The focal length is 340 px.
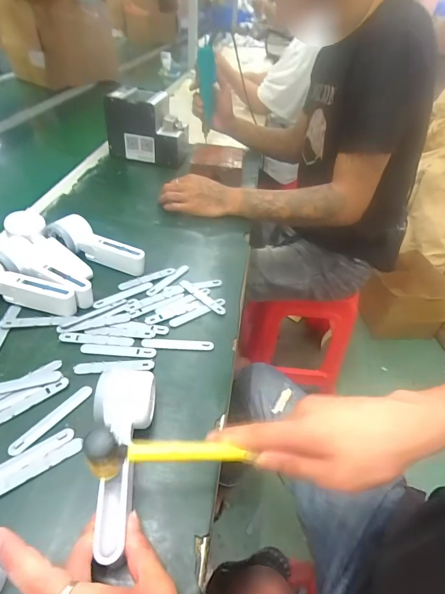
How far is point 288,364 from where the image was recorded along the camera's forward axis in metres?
1.402

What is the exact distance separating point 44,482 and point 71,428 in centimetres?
5.3

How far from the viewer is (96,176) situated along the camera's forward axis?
0.786 metres

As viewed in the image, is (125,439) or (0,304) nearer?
(125,439)

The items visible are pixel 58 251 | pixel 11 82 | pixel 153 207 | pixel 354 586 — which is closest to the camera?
pixel 354 586

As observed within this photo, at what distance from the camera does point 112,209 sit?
68.2cm

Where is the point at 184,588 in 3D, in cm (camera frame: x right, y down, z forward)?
(-3.1, 23.5, 27.2)

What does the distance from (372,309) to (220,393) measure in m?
1.145

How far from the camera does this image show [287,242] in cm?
95.0

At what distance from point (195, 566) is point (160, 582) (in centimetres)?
5.0

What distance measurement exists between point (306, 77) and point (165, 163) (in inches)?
29.86

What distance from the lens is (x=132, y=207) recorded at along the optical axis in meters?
0.709

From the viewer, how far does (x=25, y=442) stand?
343 mm

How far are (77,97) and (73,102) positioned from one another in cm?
3.8

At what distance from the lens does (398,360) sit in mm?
1372

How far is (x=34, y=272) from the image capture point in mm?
479

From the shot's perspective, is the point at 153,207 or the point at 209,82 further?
the point at 209,82

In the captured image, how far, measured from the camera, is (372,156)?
630 mm

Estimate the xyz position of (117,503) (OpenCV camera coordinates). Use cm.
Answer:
(-8.8, 17.2, 28.0)

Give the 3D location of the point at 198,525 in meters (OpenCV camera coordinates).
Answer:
(-0.022, 0.207, 0.305)

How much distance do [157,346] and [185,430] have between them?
12.1 centimetres

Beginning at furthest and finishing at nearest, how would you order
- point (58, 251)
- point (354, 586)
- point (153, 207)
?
point (153, 207) → point (58, 251) → point (354, 586)

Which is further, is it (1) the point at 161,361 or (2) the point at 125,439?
(1) the point at 161,361
